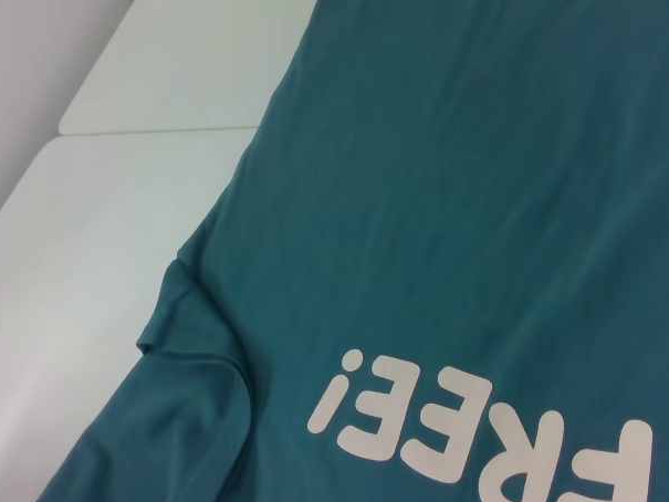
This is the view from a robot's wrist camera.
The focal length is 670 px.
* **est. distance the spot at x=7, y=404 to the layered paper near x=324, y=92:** No layered paper in view.
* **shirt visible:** True.
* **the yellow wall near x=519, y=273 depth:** Can't see any yellow wall.
